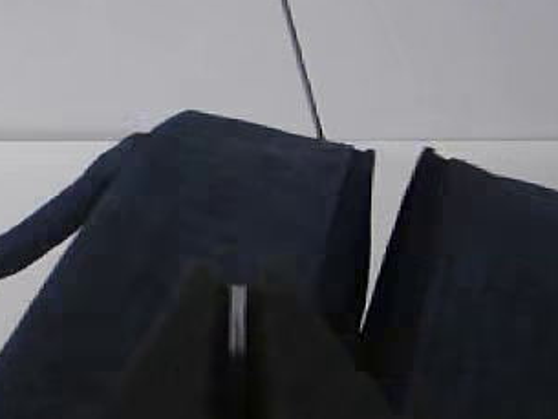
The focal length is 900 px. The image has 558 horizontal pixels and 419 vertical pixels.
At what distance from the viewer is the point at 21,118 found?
1.831 feet

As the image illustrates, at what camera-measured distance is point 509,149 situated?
1.510 ft

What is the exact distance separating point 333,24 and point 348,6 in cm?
1.4

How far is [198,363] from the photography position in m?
0.091

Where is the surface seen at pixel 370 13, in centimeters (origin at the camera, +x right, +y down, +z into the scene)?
(4.5, -9.6, 43.4)

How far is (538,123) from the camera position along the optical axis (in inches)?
18.11

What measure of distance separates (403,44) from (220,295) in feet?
1.172

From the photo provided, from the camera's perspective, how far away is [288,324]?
0.099 metres

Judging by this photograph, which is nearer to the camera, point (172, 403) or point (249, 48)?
point (172, 403)

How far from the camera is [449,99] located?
46.3 cm

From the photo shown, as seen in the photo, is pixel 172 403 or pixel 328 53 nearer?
pixel 172 403

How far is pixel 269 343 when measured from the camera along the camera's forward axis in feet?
0.312

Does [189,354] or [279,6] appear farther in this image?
[279,6]

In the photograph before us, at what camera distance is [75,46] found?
49.9 centimetres

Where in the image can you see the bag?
[515,297]

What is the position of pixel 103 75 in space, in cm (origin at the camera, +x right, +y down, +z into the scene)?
(-10.2, -7.7, 51.1)

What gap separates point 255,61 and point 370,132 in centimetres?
7.6

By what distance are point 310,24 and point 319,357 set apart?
0.372 metres
